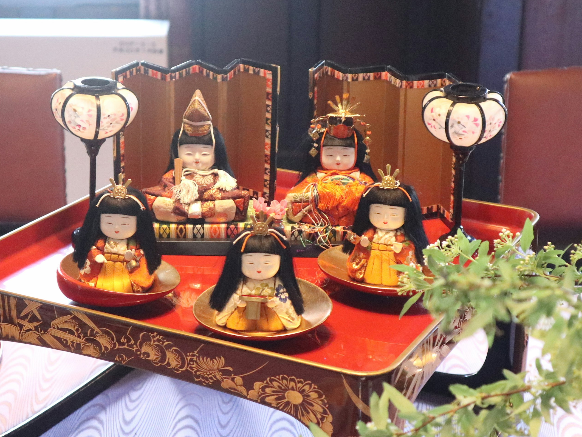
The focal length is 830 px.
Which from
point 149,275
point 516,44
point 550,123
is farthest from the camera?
point 516,44

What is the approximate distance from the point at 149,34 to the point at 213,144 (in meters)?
1.39

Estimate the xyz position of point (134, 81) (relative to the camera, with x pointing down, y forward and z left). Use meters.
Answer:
(-0.19, 1.16, 0.22)

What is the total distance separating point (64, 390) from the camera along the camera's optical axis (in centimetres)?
98

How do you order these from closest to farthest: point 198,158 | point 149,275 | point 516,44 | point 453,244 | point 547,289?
point 547,289, point 453,244, point 149,275, point 198,158, point 516,44

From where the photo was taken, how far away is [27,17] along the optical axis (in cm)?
271

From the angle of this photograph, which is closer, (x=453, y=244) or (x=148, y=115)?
(x=453, y=244)

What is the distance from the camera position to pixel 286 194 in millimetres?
1240

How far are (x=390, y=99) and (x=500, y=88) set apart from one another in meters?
1.35

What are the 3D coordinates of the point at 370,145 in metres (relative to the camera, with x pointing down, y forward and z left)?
(-0.10, 1.19, -0.11)

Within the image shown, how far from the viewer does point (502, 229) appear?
115cm

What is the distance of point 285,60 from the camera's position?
2.72 m

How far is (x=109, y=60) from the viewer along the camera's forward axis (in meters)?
2.38

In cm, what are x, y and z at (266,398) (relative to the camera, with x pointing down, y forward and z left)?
(16, 75, 2)

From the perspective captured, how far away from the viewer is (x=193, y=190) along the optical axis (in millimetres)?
1115

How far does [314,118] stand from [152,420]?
473 millimetres

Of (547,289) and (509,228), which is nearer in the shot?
(547,289)

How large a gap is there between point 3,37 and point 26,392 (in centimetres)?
163

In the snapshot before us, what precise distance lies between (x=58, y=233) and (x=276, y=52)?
174 cm

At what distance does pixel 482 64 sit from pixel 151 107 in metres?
1.43

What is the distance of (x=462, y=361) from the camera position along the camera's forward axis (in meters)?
1.12

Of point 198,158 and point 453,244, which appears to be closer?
point 453,244

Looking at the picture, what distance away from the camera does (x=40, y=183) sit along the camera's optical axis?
1536mm
